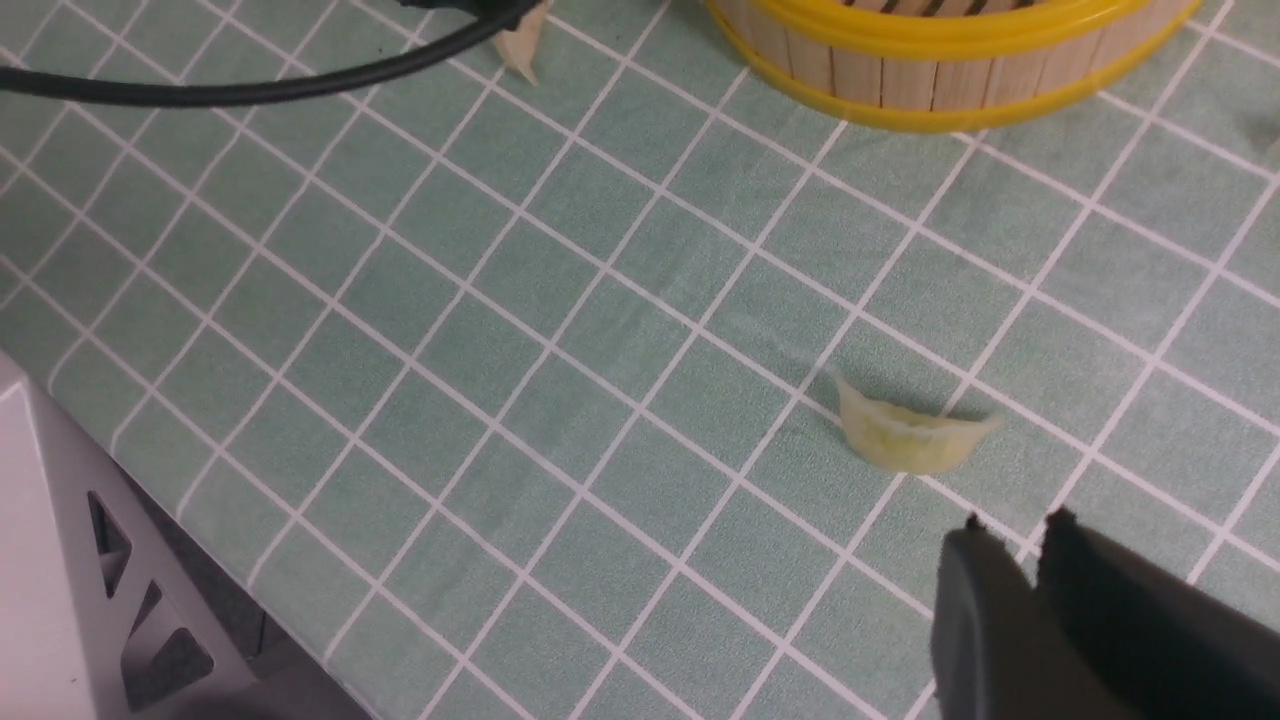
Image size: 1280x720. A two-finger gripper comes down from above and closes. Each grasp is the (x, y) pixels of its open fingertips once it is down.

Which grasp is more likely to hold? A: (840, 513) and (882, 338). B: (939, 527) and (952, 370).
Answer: B

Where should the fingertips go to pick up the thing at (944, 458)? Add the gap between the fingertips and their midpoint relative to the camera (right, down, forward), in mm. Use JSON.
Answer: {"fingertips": [[905, 383], [909, 493]], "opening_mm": 40, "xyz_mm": [90, 22, 329]}

